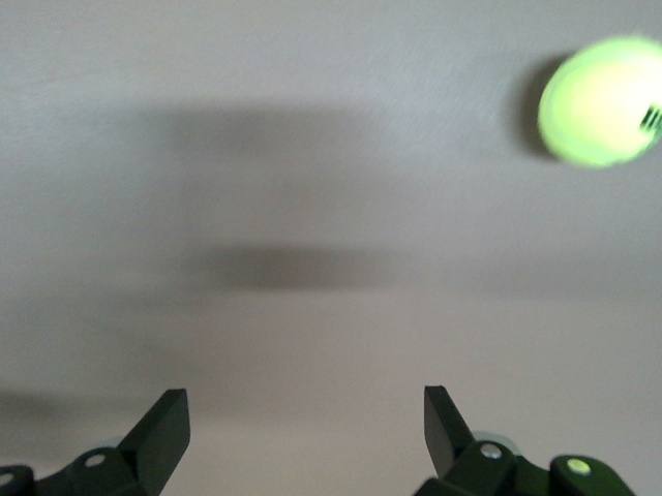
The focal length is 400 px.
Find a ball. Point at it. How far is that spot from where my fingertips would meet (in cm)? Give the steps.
Where the fingertips would meet: at (307, 395), depth ≈ 16.4 cm
Ball: at (602, 100), depth ≈ 20.2 cm
Ahead = object depth - fingertip depth = 20.2 - 16.4 = 3.8 cm
Right of the fingertips ≈ 14.8 cm
Down from the fingertips ≈ -13.6 cm
Distance = sqrt(ahead^2 + right^2 + down^2) = sqrt(3.8^2 + 14.8^2 + (-13.6)^2) = 20.5 cm
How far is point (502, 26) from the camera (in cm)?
24.2
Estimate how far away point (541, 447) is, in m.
0.340
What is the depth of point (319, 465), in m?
0.354
